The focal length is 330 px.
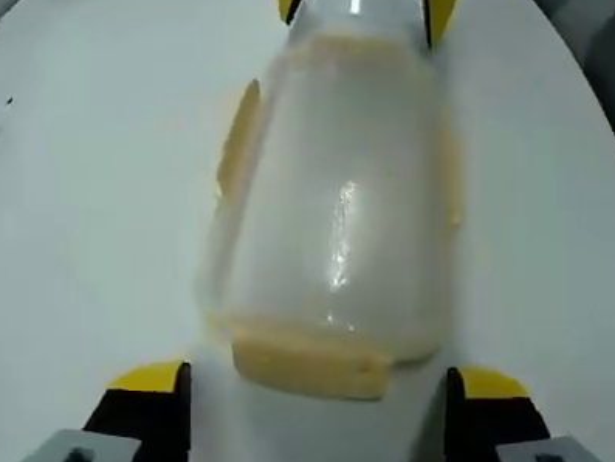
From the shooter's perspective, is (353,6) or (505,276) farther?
(353,6)

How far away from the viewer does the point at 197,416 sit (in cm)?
12.3

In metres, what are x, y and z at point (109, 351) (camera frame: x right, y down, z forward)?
(-0.100, 0.061, 0.135)

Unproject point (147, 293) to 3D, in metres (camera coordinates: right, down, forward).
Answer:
(-0.078, 0.031, 0.145)

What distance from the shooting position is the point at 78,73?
22.8cm

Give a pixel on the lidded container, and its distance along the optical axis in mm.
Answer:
(335, 205), 154 mm

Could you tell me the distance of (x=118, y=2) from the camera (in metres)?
0.28

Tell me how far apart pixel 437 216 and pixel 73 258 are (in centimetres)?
20.0

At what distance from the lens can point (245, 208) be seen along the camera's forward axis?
15.7cm

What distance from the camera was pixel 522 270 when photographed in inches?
5.32

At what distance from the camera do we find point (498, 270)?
137mm

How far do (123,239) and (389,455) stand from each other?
0.17 m

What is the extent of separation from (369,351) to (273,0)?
277mm

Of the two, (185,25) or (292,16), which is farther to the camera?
(185,25)

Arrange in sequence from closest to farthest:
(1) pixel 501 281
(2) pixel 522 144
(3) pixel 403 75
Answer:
(1) pixel 501 281, (2) pixel 522 144, (3) pixel 403 75

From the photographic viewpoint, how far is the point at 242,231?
0.15 metres

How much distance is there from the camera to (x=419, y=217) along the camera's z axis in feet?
0.49

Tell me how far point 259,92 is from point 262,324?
0.443ft
